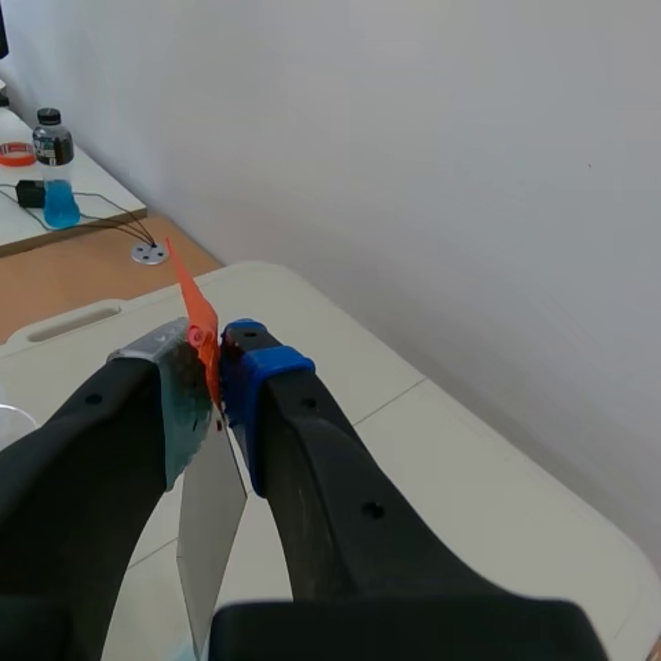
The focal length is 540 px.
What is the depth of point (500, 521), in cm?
45.1
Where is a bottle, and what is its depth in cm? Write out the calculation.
Position in the image: (51, 138)
Edge pixels: (48, 107), (66, 227)
Apparent size = sqrt((66 - 48)^2 + (227 - 107)^2) = 121 px
Real size ≈ 22.3 cm
Distance from the camera = focal length * real size / apparent size = 540 * 22.3 / 121 = 99.5 cm
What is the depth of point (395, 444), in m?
0.50
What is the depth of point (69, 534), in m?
0.07
